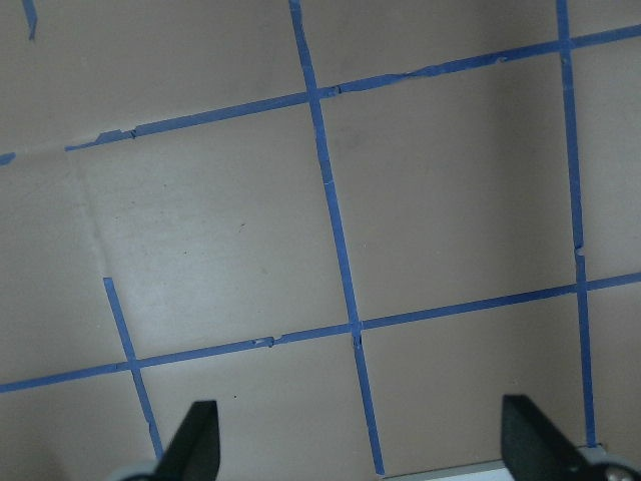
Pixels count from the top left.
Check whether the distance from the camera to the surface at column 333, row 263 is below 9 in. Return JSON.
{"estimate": false}

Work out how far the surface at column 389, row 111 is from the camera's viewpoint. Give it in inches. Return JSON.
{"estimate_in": 17.6}

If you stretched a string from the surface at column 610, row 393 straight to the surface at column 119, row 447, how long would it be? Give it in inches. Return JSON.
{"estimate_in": 21.9}

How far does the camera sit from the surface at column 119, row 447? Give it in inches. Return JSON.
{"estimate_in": 21.1}

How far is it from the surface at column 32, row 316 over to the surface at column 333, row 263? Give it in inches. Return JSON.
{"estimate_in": 13.0}

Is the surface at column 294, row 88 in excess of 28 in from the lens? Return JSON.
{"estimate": false}

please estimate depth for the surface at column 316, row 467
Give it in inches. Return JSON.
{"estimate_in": 21.2}

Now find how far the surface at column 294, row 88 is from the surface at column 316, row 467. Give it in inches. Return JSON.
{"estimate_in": 16.5}

